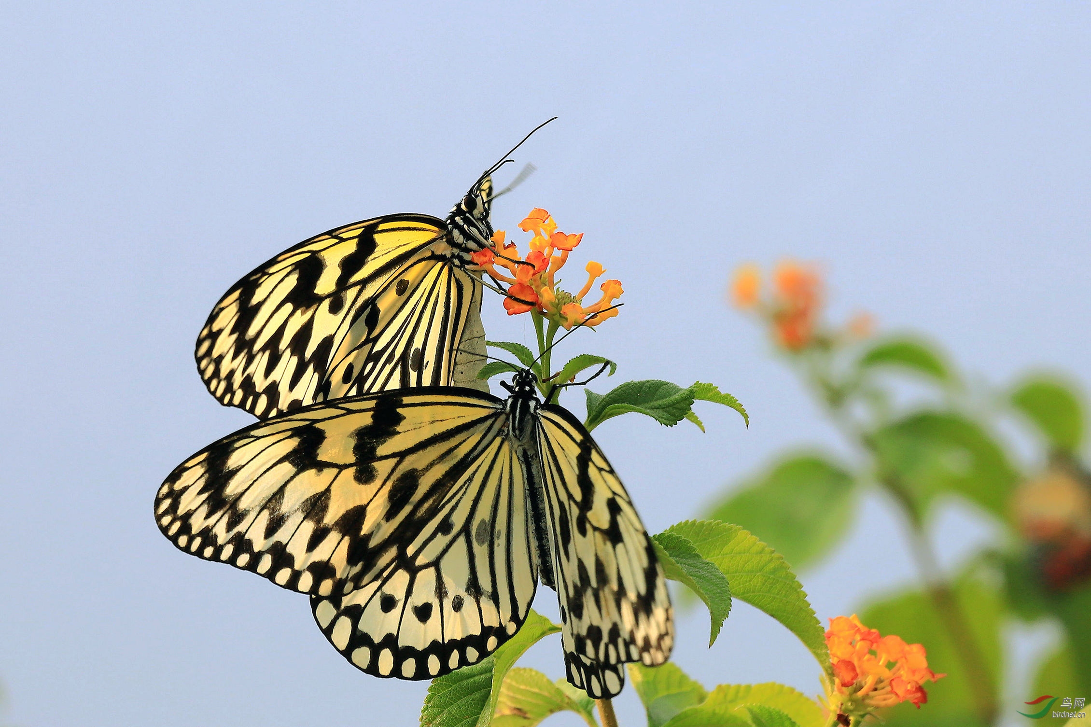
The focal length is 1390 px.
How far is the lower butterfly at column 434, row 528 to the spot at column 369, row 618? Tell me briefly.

Roughly 2.1 cm in a straight line.

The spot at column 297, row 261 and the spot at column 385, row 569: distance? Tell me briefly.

About 7.4 cm, straight-line.

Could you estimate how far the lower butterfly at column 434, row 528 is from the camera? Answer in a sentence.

The depth is 26.9 cm.

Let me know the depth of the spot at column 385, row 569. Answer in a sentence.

It's 26.9 cm away.

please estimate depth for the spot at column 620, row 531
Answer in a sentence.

I'd estimate 24.1 cm.

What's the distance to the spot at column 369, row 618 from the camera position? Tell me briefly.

Somewhere near 26.8 cm.

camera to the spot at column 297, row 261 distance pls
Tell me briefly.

Depth: 30.2 cm.

